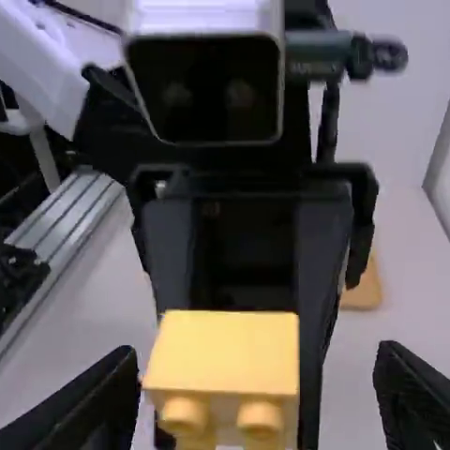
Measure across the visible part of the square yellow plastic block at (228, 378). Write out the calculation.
True size ≈ 3.2 cm
Edge pixels: (143, 377), (298, 380)
Size in pixels = √((298 − 143)² + (380 − 377)²) = 155 px
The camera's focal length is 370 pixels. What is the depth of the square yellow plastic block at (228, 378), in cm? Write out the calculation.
Depth = focal length × true size / size in pixels = 370 × 3.2 / 155 = 7.6 cm
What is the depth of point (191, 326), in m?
0.084
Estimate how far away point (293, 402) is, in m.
0.073
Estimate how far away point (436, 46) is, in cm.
68.7
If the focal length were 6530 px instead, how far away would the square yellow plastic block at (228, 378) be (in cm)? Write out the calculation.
Depth = focal length × true size / size in pixels = 6530 × 3.2 / 155 = 134.8 cm
